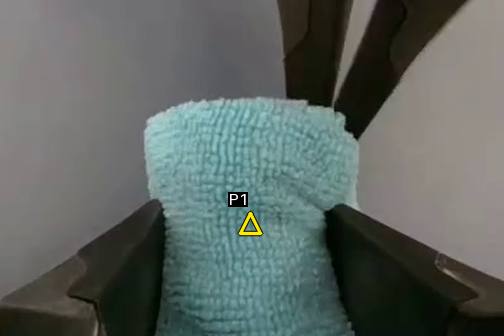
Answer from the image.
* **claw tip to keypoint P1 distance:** 2.0 cm
